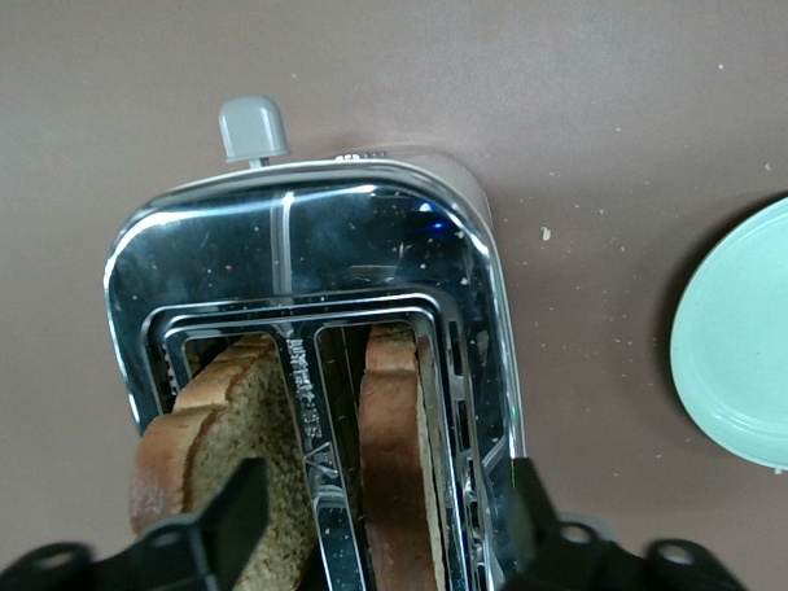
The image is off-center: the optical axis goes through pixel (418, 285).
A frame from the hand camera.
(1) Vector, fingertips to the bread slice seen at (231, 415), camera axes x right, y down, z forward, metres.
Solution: (-0.058, -0.015, 0.017)
